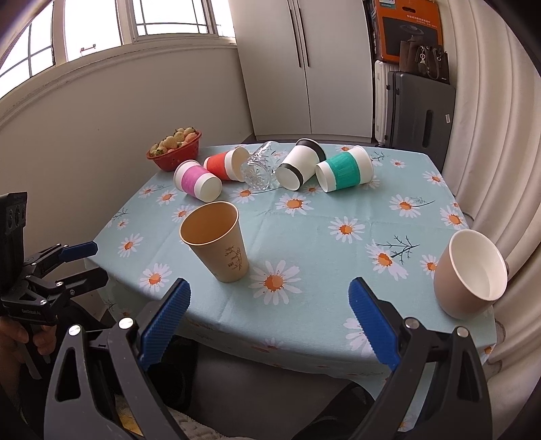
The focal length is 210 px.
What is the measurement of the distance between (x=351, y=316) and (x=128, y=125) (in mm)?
980

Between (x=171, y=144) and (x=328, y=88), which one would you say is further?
(x=328, y=88)

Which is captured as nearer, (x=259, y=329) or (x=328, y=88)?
(x=259, y=329)

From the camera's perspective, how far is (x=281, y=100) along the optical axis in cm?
145.1

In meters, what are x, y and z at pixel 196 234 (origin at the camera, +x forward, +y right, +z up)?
(0.247, -0.088, -0.011)

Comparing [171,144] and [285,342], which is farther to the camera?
[171,144]

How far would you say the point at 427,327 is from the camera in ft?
0.536

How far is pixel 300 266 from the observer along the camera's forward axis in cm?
26.6

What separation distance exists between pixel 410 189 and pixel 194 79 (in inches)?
48.39

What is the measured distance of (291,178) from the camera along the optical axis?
36.8 cm

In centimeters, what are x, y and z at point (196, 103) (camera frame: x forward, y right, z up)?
(103.3, -42.4, 72.5)

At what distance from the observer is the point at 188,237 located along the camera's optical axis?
0.233 m

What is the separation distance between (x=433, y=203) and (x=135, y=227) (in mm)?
619

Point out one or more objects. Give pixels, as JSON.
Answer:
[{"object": "whole tan ceramic cup", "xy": [470, 274]}, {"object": "window", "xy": [101, 30]}]

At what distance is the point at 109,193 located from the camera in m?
0.651

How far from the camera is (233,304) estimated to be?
0.240 meters

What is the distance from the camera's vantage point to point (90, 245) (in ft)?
0.647

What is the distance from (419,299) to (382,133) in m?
1.405
